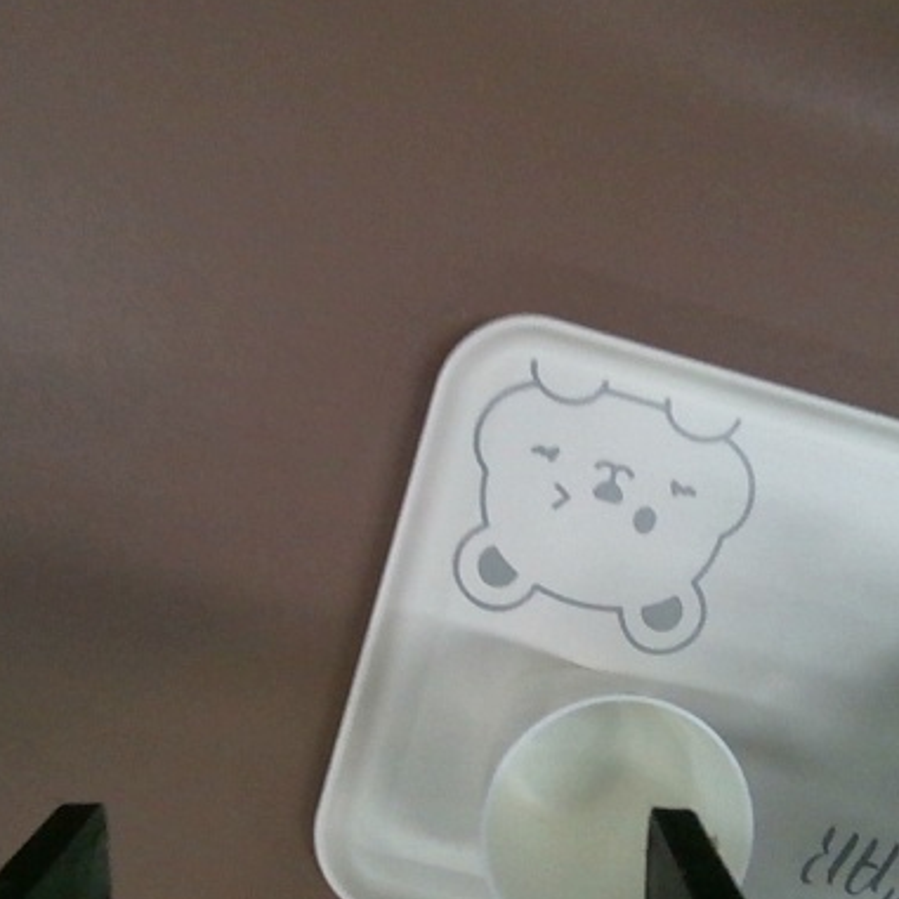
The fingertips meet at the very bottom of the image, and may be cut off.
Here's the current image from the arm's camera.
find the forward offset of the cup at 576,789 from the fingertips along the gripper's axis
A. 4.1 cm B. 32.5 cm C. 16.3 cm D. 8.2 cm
C. 16.3 cm
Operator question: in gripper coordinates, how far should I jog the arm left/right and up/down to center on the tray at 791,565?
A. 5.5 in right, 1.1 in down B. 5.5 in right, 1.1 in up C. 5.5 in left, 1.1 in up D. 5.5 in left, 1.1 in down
B. 5.5 in right, 1.1 in up
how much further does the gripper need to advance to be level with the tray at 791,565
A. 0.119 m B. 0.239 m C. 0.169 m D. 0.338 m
C. 0.169 m
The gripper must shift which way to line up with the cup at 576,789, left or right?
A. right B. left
A. right
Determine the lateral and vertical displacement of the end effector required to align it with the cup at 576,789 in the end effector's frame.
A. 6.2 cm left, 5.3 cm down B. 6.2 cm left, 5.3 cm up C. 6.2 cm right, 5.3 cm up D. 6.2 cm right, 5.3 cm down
D. 6.2 cm right, 5.3 cm down
